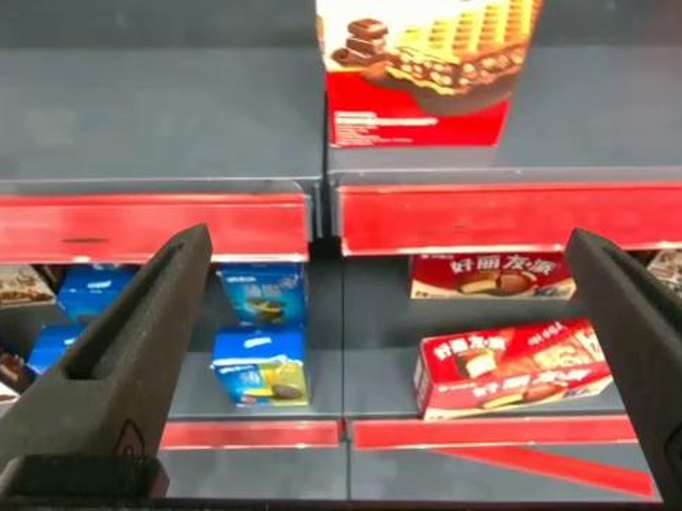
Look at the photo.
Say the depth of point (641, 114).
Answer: 259 mm
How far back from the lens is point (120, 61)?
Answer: 324 mm
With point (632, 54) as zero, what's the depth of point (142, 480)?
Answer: -231 mm
